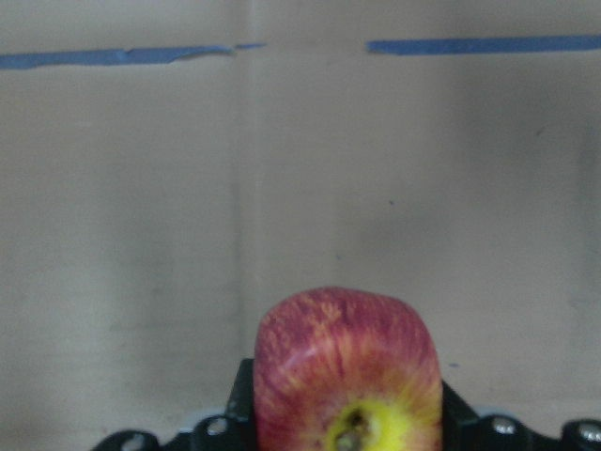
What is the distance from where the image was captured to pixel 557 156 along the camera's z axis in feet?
0.923

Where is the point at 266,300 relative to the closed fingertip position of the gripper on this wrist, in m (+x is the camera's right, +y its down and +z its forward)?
(-0.036, -0.011, 0.114)

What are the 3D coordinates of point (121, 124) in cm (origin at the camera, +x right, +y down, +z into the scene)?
(-11.4, -6.1, 26.9)

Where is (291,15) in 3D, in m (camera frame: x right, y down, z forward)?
(-0.009, -0.130, 0.273)

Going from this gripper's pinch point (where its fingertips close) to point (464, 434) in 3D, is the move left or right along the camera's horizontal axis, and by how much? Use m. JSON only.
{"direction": "right", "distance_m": 0.028}

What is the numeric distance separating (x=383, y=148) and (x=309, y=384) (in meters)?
0.184

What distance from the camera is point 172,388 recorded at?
271mm

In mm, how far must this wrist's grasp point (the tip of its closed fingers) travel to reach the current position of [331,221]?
131

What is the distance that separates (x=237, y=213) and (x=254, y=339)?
0.080 meters

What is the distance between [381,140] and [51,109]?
8.13 inches

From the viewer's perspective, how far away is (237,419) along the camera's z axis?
114 millimetres

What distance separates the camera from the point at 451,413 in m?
0.116

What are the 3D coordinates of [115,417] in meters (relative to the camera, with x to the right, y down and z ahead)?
(-0.119, 0.122, 0.270)

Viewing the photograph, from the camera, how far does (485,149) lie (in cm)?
27.9

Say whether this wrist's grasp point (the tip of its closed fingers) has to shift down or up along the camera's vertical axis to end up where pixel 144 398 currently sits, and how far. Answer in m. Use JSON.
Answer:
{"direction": "down", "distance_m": 0.050}

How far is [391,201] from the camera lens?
27.7 centimetres

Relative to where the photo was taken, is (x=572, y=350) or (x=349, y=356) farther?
(x=572, y=350)

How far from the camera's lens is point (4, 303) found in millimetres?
267

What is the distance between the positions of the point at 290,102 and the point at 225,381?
0.179 m

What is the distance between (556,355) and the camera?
0.282 meters

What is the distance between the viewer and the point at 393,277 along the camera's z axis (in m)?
0.277

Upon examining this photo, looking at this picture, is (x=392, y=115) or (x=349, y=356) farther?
(x=392, y=115)

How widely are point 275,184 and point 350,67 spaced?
0.088 metres

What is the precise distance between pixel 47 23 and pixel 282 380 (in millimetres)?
267
